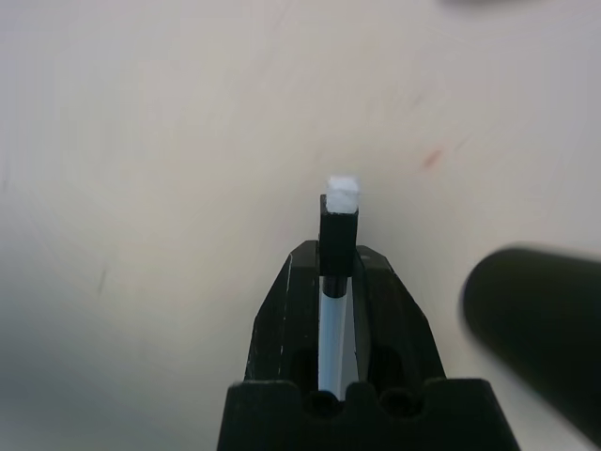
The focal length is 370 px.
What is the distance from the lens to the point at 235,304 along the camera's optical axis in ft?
0.56

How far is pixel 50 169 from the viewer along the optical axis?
0.15 m

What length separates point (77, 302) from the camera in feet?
0.53

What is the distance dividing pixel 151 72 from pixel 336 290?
0.12m

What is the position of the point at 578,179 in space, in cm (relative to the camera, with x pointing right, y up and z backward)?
(14.4, 2.2, -18.6)

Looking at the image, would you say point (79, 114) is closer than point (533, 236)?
Yes

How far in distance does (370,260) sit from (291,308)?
0.03 m

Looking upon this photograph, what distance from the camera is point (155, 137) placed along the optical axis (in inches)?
6.21

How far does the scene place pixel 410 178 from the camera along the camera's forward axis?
0.574 ft

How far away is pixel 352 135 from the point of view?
0.17 meters

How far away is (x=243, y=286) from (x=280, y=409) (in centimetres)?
11.3

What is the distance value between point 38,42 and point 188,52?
0.06m

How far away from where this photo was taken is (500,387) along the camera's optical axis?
0.20 metres

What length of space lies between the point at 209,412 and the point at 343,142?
14.3 centimetres

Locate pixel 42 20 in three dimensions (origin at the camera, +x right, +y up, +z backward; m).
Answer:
(-0.101, 0.081, -0.146)

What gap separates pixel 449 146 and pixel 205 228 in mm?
120

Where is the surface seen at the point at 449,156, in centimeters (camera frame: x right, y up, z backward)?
(7.3, 3.2, -17.6)

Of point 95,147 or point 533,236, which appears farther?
point 533,236

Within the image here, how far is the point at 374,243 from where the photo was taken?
0.580 feet

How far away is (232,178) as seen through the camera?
0.539 ft
